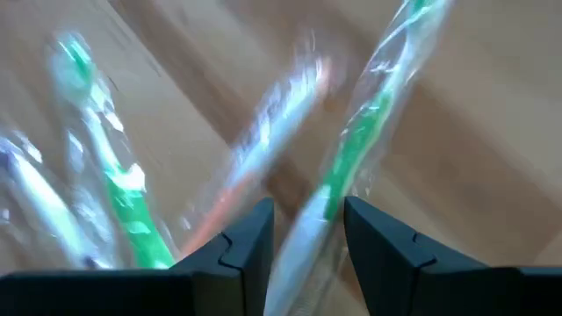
Is the green-handled toothbrush located at (82, 89) at a distance of less than 20 centimeters from the tips of the gripper fingers?
[A] Yes
[B] No
A

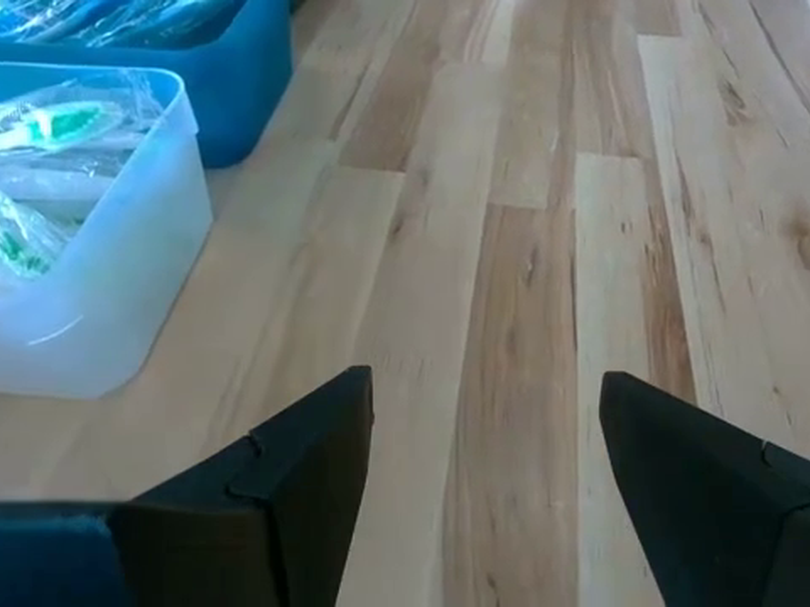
Is the blue bin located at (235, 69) at a distance of less than 50 centimeters from the tips of the gripper fingers?
[A] No
[B] Yes
B

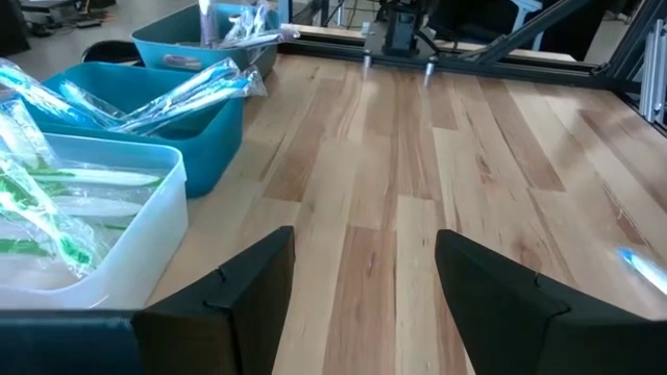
Is the blue bin located at (204, 133) at a distance of less than 30 centimeters from the tips of the gripper fingers?
[A] Yes
[B] No
A

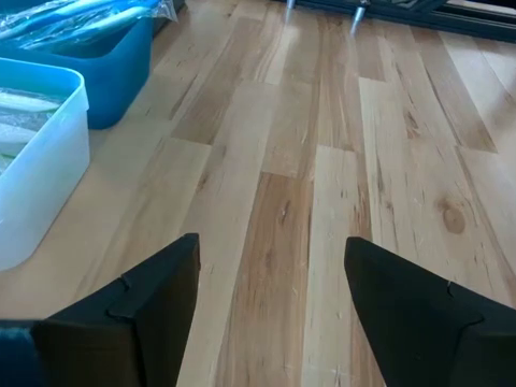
Is the blue bin located at (112, 60) at a distance of less than 39 centimeters from the tips of the gripper fingers?
[A] Yes
[B] No
A

